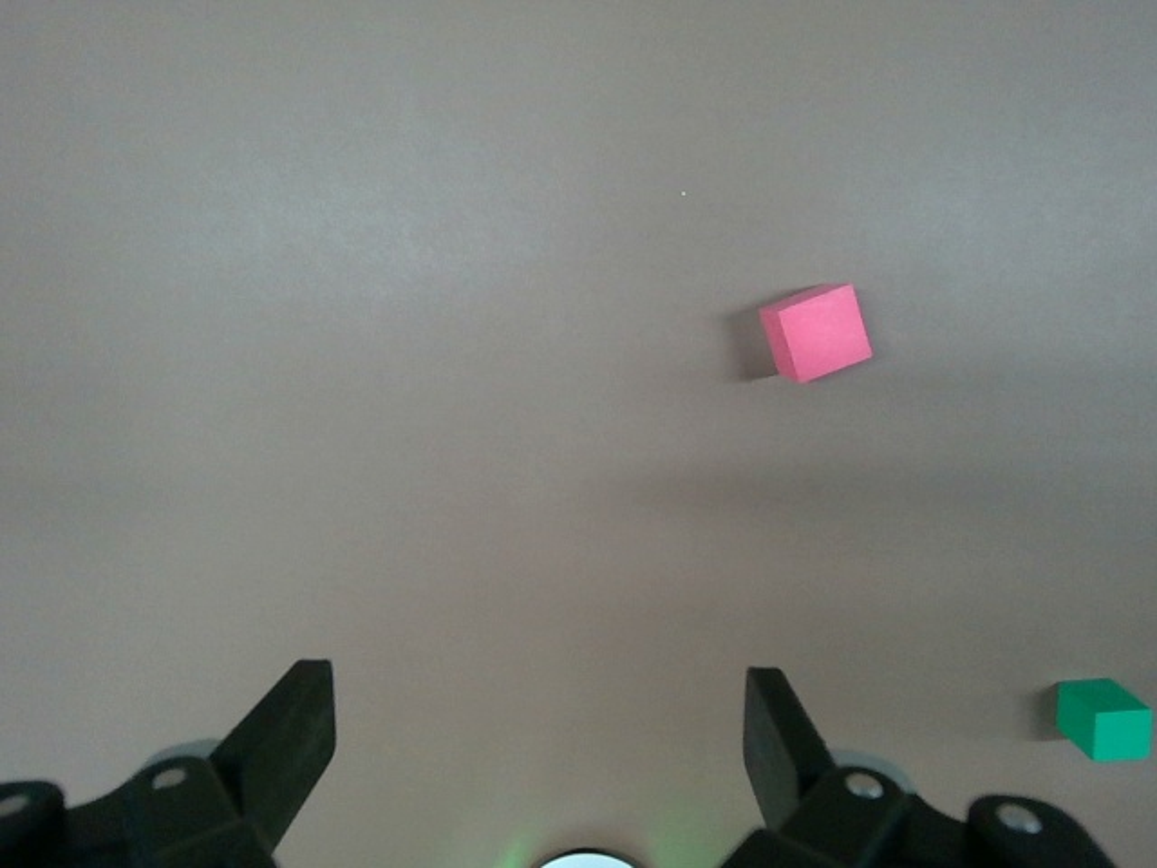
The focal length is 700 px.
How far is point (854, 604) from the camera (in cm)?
64.7
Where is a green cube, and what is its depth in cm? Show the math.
Position in the image: (1103, 718)
Edge pixels: (1105, 679), (1105, 760)
Span in pixels = 760 - 679 = 81 px
True span ≈ 7.3 cm
Depth = focal length * true span / span in pixels = 700 * 7.3 / 81 = 63.1 cm
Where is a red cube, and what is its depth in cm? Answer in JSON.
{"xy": [818, 331], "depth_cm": 53.5}
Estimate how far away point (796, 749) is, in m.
0.117
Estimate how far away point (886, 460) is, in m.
0.618
